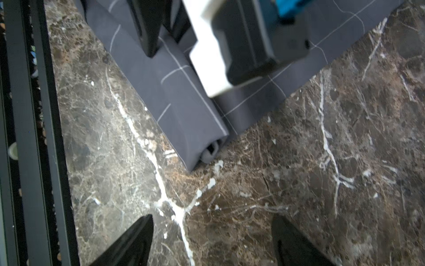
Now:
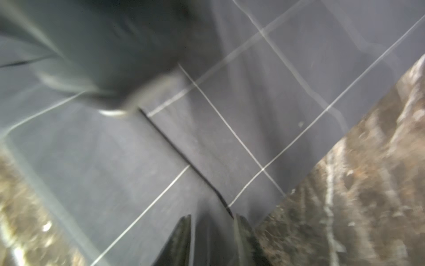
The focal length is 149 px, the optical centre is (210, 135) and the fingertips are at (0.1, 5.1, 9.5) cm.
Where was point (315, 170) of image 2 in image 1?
[312, 87]
